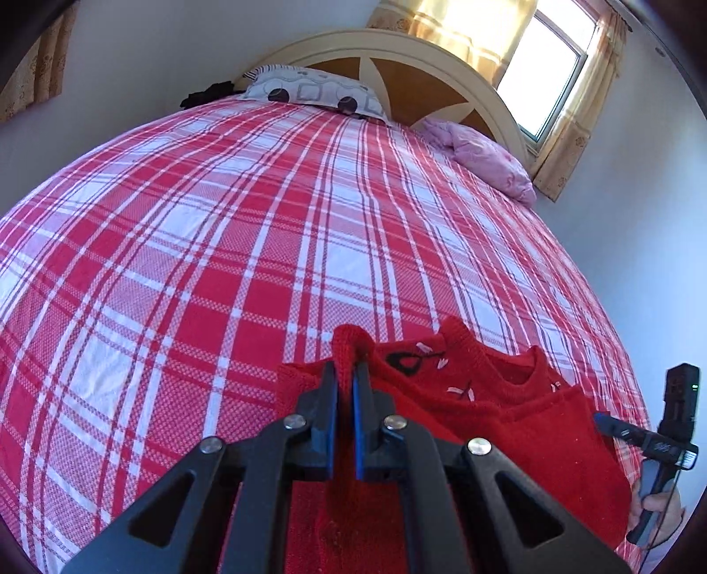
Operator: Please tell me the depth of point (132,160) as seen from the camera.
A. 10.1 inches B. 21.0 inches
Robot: A
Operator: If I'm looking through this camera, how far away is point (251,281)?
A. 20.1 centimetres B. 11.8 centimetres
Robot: A
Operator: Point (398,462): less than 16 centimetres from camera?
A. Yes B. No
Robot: A
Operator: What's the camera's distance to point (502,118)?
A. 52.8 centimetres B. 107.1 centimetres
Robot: B
